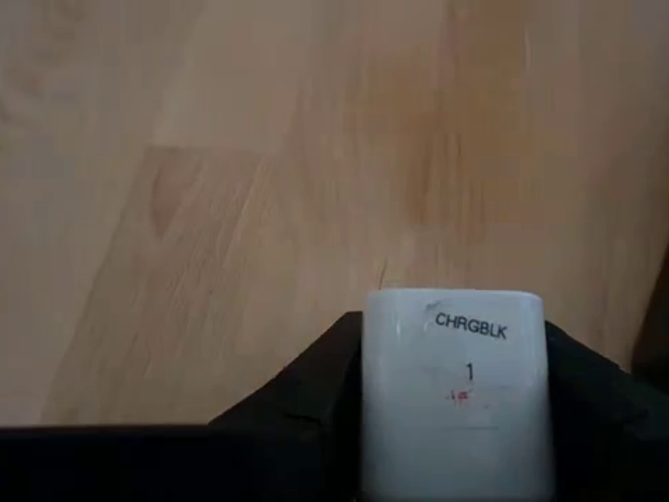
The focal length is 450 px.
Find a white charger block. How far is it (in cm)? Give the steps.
Location: (457, 412)
Endpoints: (363, 394), (548, 394)
Span in pixels = 548 − 363 = 185 px
Real span ≈ 2.9 cm
Depth = focal length × real span / span in pixels = 450 × 2.9 / 185 = 7.1 cm
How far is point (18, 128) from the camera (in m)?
0.128
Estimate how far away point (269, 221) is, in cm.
11.5
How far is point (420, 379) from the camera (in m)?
0.068
